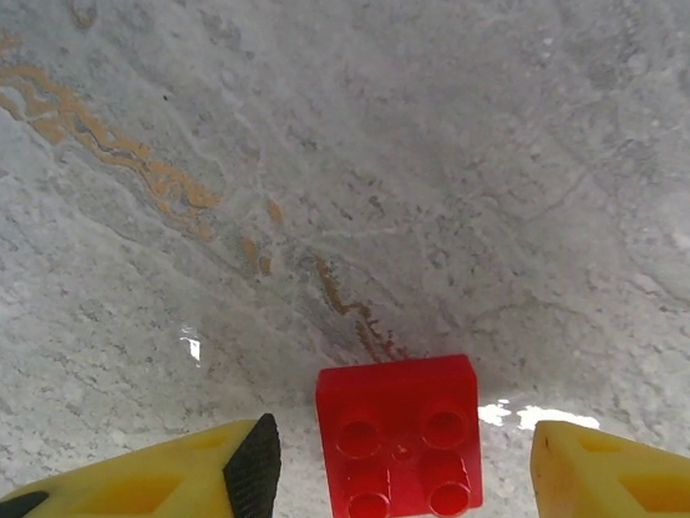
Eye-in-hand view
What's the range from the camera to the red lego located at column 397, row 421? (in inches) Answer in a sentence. Measured from the camera, the red lego located at column 397, row 421 is 3.7 in away.
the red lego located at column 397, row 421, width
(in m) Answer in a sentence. The red lego located at column 397, row 421 is roughly 0.031 m across.
